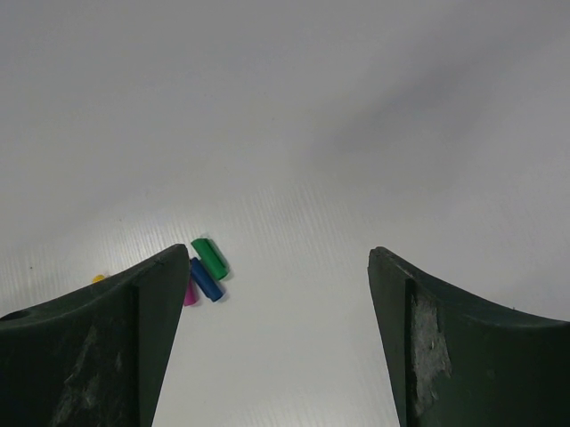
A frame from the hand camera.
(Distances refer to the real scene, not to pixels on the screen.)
Straight-line distance, the point at [26, 323] to the point at [253, 29]: 344 millimetres.
Straight-line distance, the point at [128, 137] to the point at [17, 246]: 163 millimetres.
Straight-line distance, the point at [344, 38] to the point at [216, 324]: 282 millimetres.
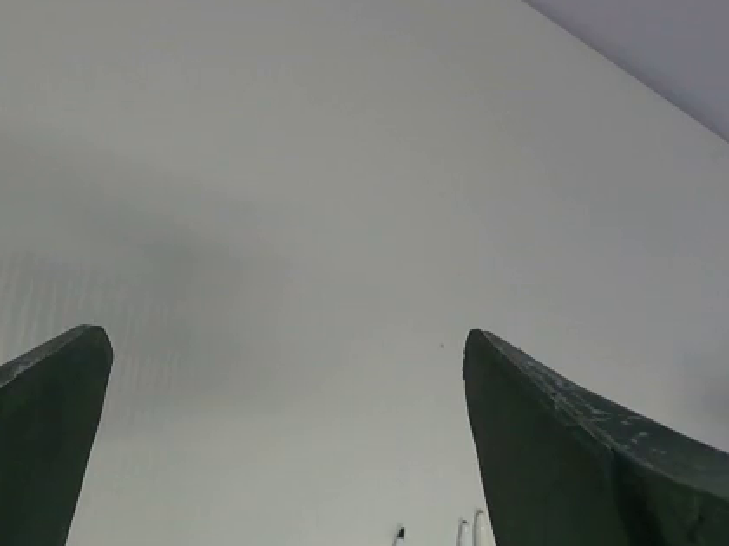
Straight-line distance, the point at [170, 352] to the point at [462, 491]: 202 millimetres.
Straight-line distance, the point at [61, 224] to the point at [452, 411]: 260 millimetres.
Straight-line distance, the point at [525, 503] to the point at [365, 32]: 452 millimetres.
